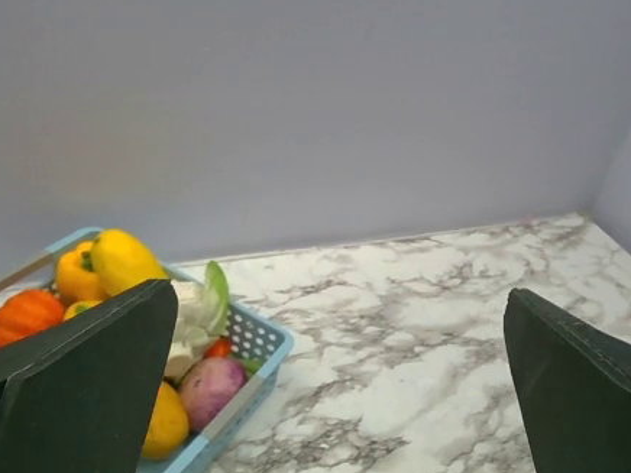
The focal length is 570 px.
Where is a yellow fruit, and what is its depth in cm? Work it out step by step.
Location: (170, 428)
Edges: (160, 459), (177, 397)
Span in pixels = √((177 − 160)² + (459 − 397)²) = 64 px
Actual span ≈ 5.6 cm
Distance from the camera = focal length × actual span ÷ span in pixels = 570 × 5.6 ÷ 64 = 49.9 cm
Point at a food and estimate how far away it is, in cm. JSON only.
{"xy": [31, 311], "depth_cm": 56.1}
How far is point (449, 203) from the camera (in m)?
0.92
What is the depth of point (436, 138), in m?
0.82
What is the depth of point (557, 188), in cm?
100.5
